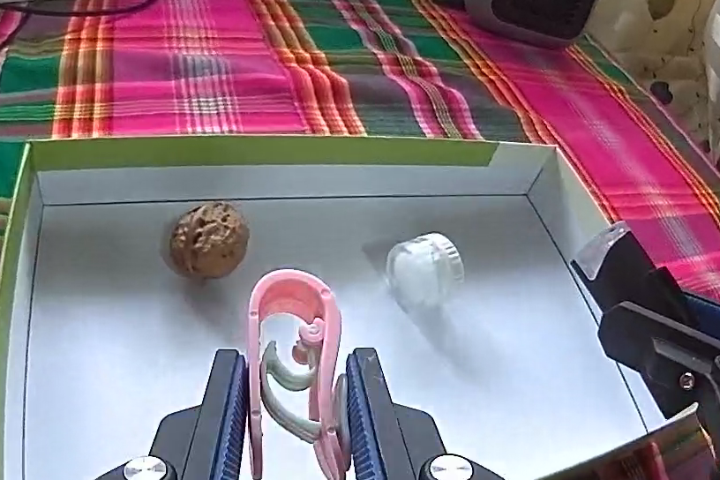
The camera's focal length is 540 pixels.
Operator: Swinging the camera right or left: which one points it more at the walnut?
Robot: Left.
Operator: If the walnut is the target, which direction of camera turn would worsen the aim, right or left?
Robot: Right.
